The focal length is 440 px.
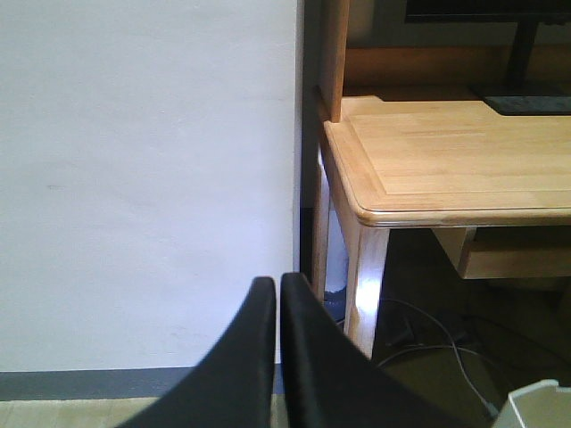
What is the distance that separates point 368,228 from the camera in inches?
21.80

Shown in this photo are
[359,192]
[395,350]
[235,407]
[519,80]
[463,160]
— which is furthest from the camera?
[395,350]

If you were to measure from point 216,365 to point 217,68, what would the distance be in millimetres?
693

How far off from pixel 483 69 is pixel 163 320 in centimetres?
88.1

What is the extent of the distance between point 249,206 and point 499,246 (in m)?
0.442

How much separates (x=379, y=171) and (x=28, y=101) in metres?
0.581

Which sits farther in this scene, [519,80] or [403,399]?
[519,80]

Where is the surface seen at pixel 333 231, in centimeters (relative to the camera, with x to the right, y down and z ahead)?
(14.7, 9.1, 115.1)

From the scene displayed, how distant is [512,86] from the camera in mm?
909

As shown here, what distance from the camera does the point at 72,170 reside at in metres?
0.807

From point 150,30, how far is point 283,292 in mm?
676

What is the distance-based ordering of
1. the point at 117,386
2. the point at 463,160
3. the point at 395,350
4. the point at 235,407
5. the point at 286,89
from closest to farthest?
the point at 235,407
the point at 463,160
the point at 286,89
the point at 117,386
the point at 395,350

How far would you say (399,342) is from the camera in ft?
4.205

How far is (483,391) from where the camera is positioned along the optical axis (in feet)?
3.742

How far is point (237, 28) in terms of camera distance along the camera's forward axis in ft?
2.269

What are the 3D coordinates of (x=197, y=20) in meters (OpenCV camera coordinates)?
(-0.122, -0.271, 0.685)

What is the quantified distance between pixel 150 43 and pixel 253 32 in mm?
163

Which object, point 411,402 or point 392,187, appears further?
point 392,187

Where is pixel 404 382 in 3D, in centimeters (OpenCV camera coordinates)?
(33.4, 48.6, 117.2)

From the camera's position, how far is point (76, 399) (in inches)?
42.61

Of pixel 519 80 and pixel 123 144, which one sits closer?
pixel 123 144

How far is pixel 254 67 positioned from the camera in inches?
28.43

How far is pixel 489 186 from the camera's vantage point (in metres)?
0.574
